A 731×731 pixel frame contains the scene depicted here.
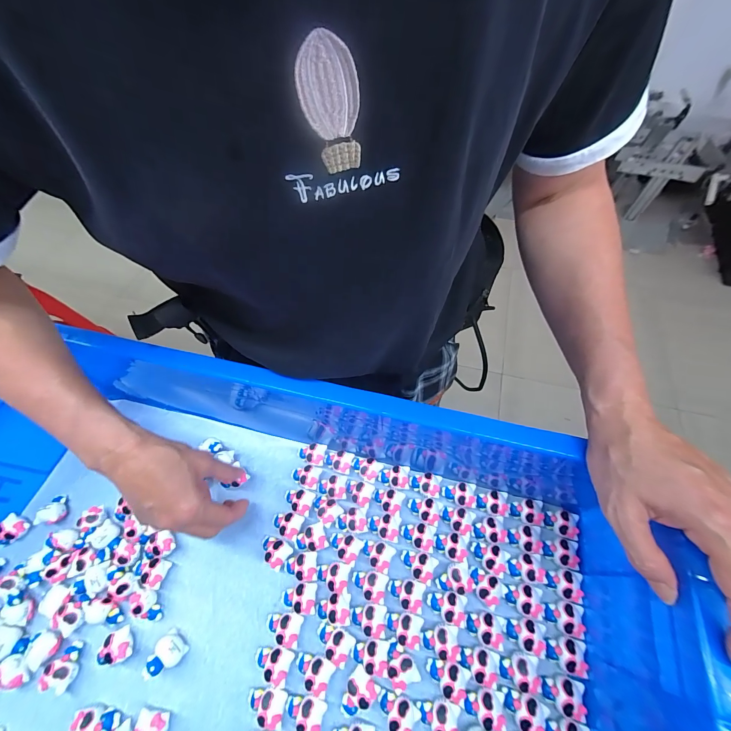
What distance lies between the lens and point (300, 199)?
0.169m

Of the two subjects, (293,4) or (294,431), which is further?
(294,431)

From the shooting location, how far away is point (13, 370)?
9.98 inches

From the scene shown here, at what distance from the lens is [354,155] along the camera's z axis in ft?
0.515

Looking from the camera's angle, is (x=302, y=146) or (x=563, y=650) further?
(x=563, y=650)

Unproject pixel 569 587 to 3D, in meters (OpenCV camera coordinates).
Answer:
(0.191, 0.207, 0.312)

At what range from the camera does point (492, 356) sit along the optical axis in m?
1.323

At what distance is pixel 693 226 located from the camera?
1.512 m

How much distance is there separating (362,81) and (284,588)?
15.92 inches

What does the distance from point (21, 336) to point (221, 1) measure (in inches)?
11.35

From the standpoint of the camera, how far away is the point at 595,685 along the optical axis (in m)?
0.281

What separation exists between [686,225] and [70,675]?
229.0 centimetres

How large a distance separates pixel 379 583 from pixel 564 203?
38.4 centimetres

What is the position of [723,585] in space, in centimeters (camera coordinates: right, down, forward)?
(20.1, 12.4, 18.8)

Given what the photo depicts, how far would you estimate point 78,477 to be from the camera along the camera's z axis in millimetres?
415

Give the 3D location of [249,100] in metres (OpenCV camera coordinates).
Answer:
(-0.046, -0.106, 0.133)

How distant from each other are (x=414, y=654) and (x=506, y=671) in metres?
0.079

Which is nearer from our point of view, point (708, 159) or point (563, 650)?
point (563, 650)

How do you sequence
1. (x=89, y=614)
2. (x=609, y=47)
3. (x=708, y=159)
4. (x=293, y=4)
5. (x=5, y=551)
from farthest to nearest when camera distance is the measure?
1. (x=708, y=159)
2. (x=5, y=551)
3. (x=89, y=614)
4. (x=609, y=47)
5. (x=293, y=4)

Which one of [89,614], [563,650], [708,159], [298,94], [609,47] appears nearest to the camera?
[298,94]

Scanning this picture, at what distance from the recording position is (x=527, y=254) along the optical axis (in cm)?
31.4

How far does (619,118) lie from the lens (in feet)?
0.742

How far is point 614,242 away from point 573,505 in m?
0.261
